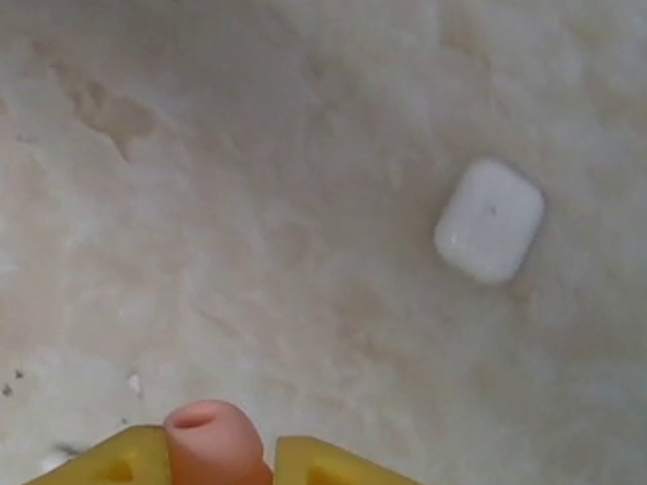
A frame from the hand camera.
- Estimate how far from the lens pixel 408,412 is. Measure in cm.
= 38
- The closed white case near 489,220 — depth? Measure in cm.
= 39
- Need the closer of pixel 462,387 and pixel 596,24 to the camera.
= pixel 462,387
